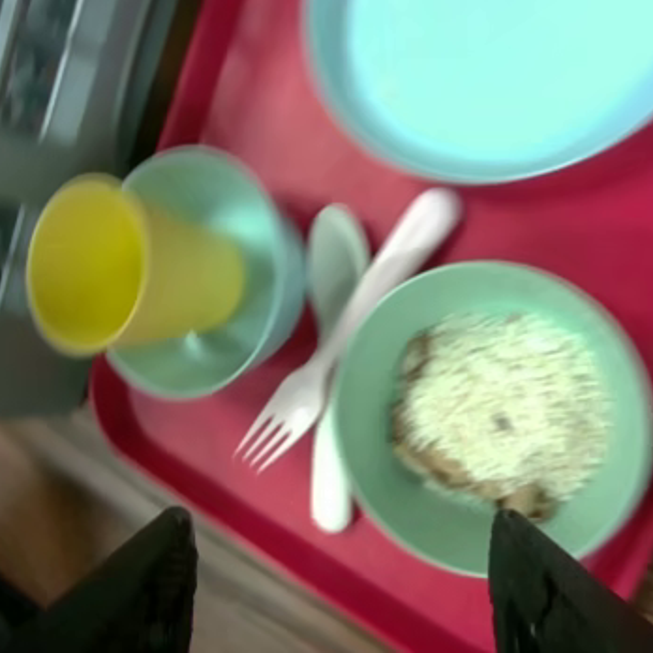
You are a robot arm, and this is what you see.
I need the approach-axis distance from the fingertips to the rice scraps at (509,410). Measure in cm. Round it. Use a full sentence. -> Ignoring sideways offset, the rice scraps at (509,410) is ahead of the fingertips along the tool axis by 14 centimetres.
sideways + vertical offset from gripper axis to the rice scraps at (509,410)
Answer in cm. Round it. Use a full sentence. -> The alignment correction needed for the rice scraps at (509,410) in the end effector's frame is 7 centimetres to the right and 7 centimetres down.
